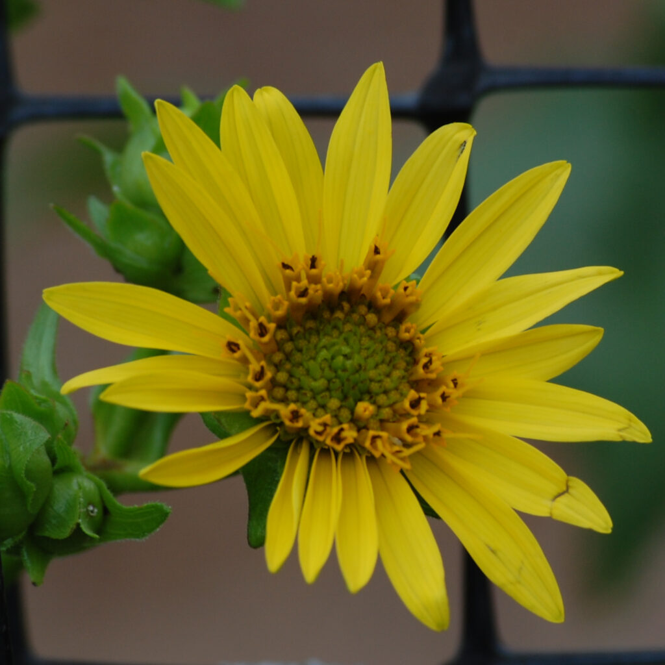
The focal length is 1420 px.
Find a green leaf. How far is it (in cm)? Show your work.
Location: (45, 367)
Opposite edges: (37, 310), (71, 440)
Apparent size = sqrt((71 - 37)^2 + (440 - 310)^2) = 134 px
Actual size: about 1.4 cm
Depth = focal length * actual size / apparent size = 1420 * 1.4 / 134 = 14.8 cm
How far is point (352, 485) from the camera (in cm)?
14.2
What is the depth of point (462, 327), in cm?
14.8
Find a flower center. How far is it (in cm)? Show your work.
Location: (343, 362)
Opposite edges: (232, 298), (441, 434)
Apparent size = sqrt((441 - 232)^2 + (434 - 298)^2) = 249 px
Actual size: about 2.7 cm
Depth = focal length * actual size / apparent size = 1420 * 2.7 / 249 = 15.4 cm
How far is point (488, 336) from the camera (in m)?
0.146
